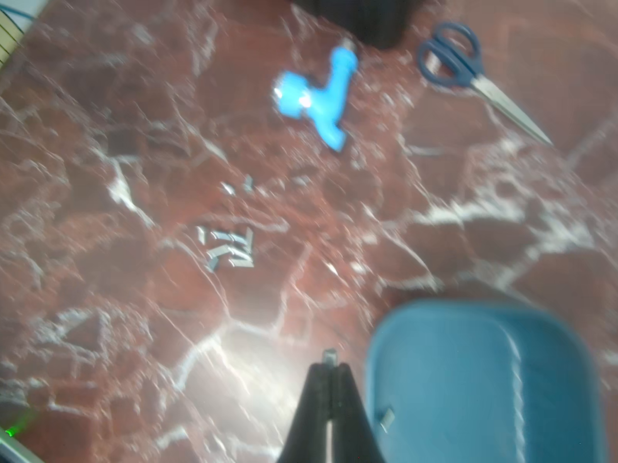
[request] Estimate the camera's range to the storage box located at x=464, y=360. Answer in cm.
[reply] Around 24.1 cm
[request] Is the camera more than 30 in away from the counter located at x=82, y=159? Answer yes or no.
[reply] No
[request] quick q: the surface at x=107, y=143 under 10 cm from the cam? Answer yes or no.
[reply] No
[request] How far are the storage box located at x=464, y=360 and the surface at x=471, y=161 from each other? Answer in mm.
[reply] Around 189 mm
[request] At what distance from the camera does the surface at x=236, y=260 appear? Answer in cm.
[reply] Around 28.2 cm
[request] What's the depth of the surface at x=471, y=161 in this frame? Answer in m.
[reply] Around 0.265 m
